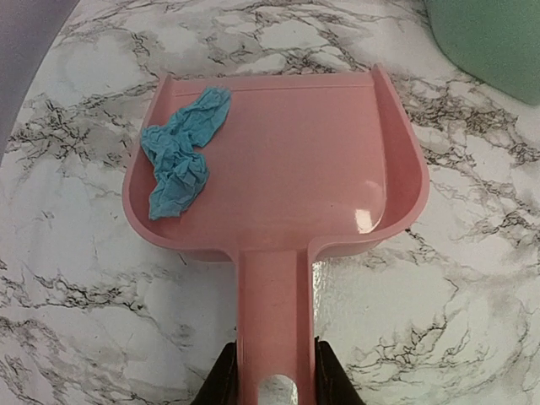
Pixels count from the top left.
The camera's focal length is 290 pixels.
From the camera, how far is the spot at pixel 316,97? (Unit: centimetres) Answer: 16.1 cm
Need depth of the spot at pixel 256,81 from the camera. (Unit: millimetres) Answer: 166 mm
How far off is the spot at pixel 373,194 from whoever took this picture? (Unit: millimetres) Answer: 140 mm
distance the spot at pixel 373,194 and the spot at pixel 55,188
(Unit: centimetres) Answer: 22.8 cm
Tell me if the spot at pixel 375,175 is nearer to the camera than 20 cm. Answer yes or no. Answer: yes
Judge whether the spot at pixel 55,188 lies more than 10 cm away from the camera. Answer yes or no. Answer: yes
